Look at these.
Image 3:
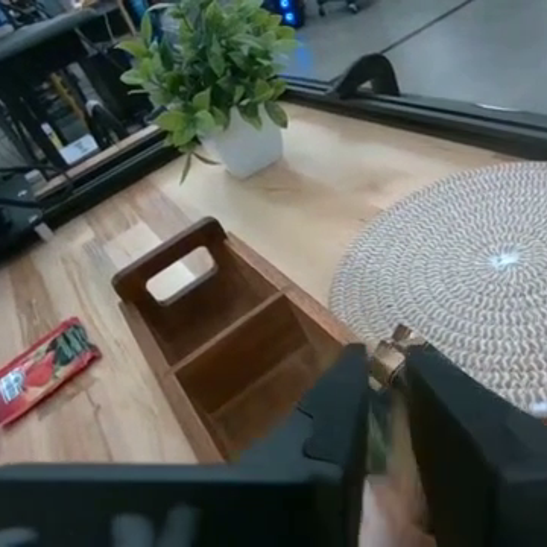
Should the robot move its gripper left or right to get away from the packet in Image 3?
right
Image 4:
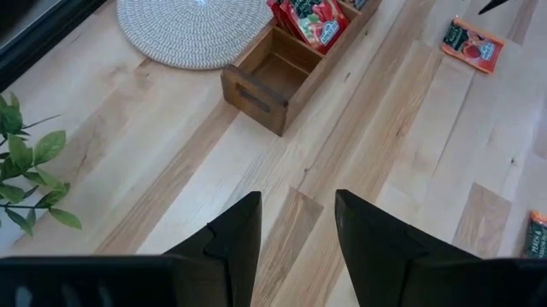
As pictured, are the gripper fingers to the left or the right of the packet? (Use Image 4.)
left
